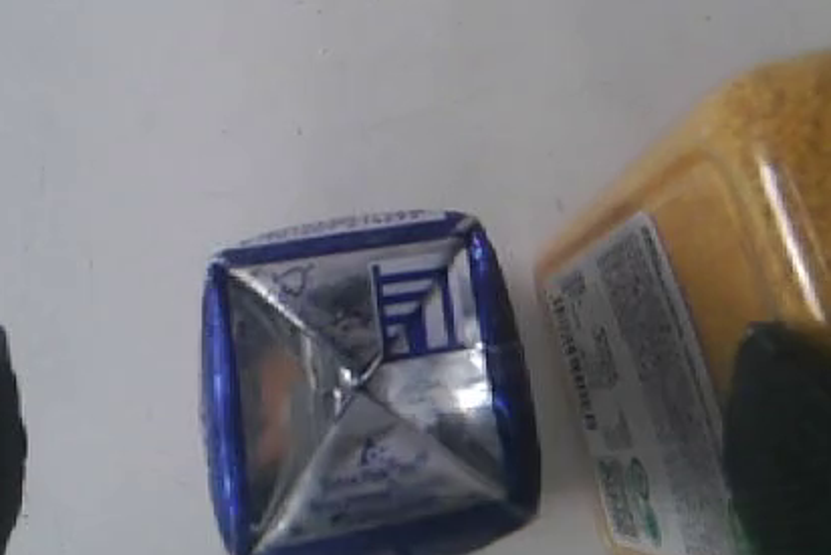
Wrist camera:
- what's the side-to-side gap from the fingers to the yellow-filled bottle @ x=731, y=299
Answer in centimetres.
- 4.5 cm right.
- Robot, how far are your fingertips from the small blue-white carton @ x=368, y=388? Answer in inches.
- 1.1 in.
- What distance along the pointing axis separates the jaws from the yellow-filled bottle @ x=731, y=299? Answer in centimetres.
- 1.1 cm.
